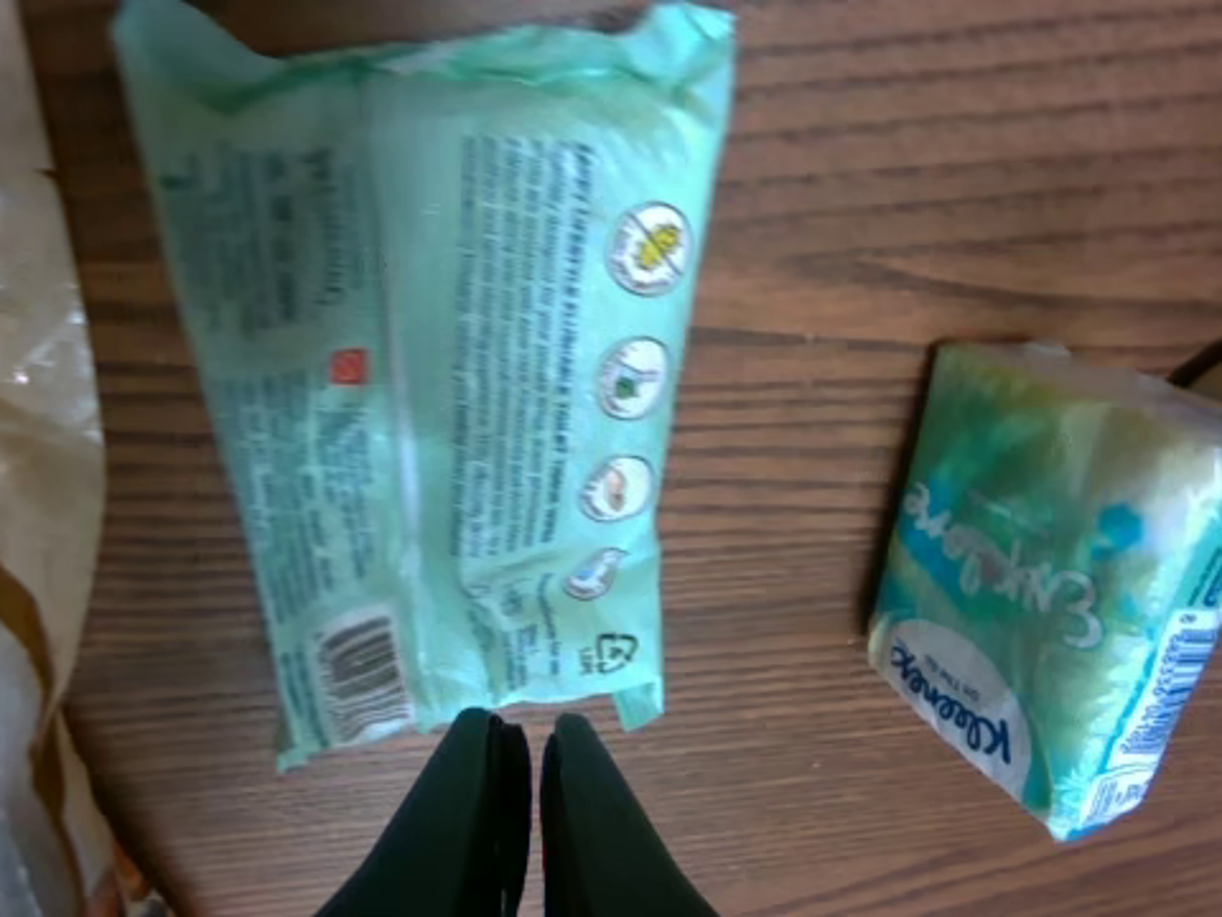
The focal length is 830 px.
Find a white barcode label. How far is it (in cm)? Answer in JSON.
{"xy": [360, 671], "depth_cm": 14.4}
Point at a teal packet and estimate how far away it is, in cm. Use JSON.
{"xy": [1101, 485], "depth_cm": 12.6}
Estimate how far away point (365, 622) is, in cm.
13.8
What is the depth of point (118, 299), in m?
0.130
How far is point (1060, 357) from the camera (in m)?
0.151
